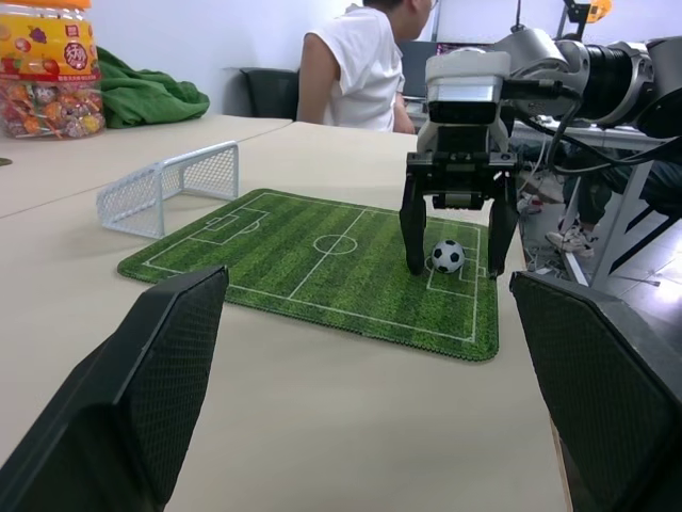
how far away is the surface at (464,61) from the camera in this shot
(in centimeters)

roughly 25.9 cm

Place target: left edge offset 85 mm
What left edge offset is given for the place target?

The left edge offset given is 85 mm.

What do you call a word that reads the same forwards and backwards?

A word that reads the same forwards and backwards is called a palindrome.

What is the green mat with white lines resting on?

The green mat is resting on a pale tabletop.

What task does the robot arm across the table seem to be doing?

It seems to be picking up or placing a small ball on a toy football pitch.

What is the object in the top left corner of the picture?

It is a clear plastic jar full of wrapped candies, with an orange lid and a yellow and red label.

